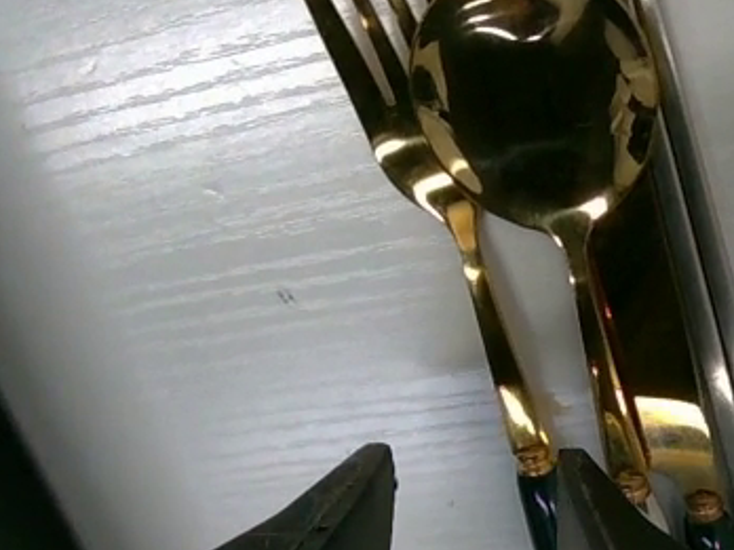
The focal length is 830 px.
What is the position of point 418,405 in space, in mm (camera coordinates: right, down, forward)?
(11, 27, 169)

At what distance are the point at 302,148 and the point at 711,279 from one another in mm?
79

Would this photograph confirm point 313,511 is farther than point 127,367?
No

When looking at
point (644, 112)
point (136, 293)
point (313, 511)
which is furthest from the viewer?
point (136, 293)

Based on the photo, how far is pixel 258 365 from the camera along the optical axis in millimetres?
175

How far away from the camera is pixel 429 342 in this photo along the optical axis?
0.164 metres

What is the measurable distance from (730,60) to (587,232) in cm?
3.7

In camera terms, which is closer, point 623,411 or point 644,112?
point 644,112

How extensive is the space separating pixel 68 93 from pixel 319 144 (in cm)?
4.8

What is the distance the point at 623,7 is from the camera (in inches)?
4.89

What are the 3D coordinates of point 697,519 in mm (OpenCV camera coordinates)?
(66, 49, 156)

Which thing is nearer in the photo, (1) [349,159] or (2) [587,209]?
(2) [587,209]

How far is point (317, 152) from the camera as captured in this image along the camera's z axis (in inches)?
6.20

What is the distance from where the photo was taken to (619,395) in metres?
0.153

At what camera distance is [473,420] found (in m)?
0.167

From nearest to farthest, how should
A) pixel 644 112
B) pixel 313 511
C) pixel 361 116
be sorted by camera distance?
pixel 313 511 < pixel 644 112 < pixel 361 116

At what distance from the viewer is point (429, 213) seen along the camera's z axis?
0.510 ft

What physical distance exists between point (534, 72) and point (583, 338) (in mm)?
51

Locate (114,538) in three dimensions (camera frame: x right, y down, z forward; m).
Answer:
(-0.059, 0.062, 0.200)

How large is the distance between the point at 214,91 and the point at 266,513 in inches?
3.57

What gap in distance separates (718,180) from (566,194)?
0.030 meters

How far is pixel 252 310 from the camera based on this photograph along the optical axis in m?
0.171

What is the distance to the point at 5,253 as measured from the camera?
0.595 feet
